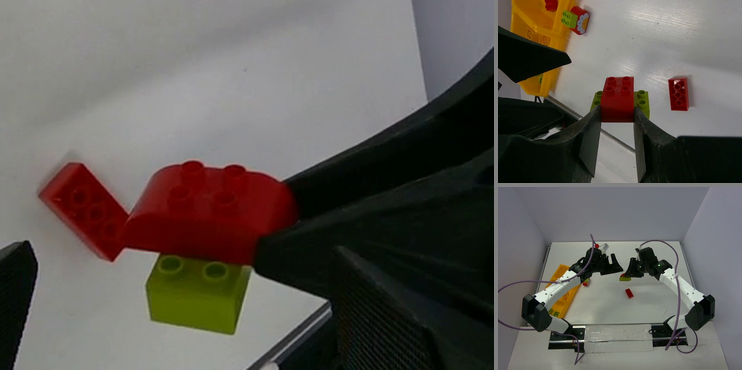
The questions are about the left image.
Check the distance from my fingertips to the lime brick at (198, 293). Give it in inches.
about 1.6 in
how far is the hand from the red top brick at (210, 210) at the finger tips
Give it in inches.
about 1.7 in
